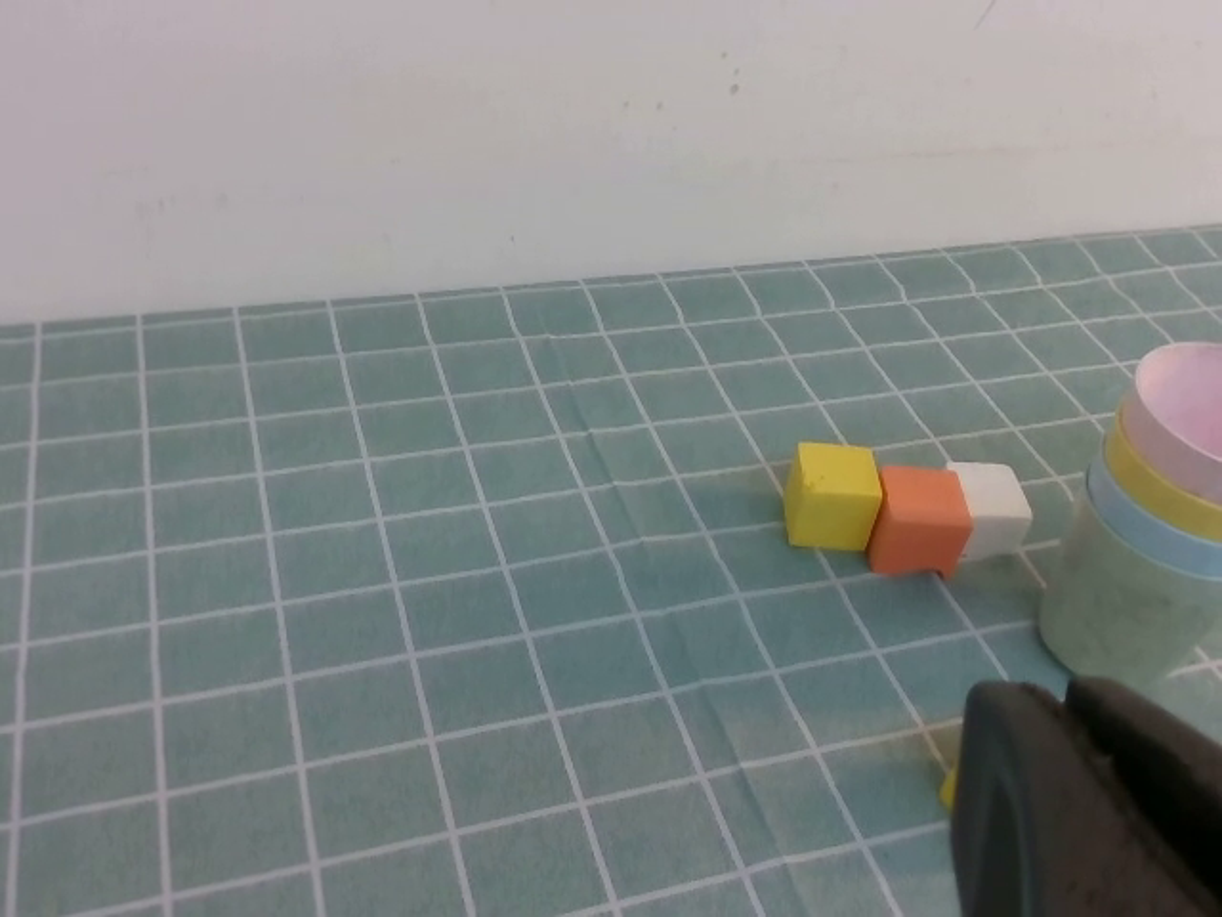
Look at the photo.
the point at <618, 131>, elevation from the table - 9 cm
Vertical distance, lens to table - 38 cm
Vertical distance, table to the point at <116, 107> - 11 cm
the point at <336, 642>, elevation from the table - 0 cm
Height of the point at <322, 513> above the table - 0 cm
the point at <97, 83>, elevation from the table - 13 cm
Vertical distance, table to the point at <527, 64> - 13 cm
